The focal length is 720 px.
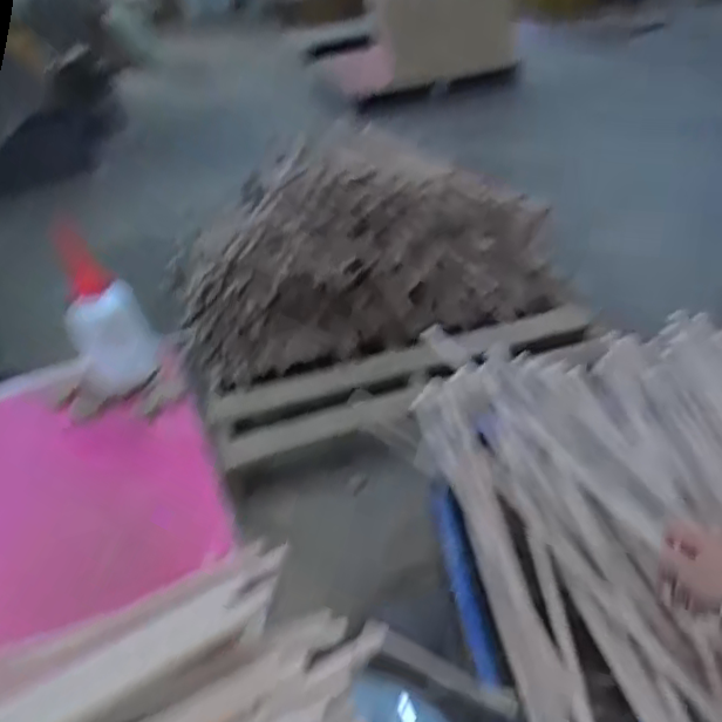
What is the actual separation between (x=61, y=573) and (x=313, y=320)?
3.848 ft

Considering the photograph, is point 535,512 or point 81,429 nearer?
point 81,429

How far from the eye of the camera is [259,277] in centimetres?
163.8

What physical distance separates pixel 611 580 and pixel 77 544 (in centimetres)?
51.8

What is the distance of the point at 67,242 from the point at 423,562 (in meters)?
0.910

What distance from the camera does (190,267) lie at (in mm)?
1807

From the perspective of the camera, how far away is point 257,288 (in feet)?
5.344

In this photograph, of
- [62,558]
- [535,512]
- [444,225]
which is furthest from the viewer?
[444,225]

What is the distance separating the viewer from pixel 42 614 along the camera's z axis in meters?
0.535

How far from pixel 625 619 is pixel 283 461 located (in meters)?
0.785

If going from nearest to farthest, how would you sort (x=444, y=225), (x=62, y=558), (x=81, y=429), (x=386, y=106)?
(x=62, y=558) → (x=81, y=429) → (x=444, y=225) → (x=386, y=106)

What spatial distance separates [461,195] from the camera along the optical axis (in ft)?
5.117

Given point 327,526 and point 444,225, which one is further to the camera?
point 444,225

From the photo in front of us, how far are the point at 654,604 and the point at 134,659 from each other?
0.494m

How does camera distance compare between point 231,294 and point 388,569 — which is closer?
point 388,569

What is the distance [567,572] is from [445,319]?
95.4cm

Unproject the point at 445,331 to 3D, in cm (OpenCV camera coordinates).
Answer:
(19.7, -6.9, 165.5)

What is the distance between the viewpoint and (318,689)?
417 millimetres

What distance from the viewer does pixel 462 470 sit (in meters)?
0.907

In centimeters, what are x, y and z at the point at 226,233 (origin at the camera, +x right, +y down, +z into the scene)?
(-33.6, -31.8, 178.9)

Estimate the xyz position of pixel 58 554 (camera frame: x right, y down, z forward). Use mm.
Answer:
(-243, 155, 573)

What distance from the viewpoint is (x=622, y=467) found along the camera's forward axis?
0.868m

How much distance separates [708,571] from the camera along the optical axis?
0.575 metres
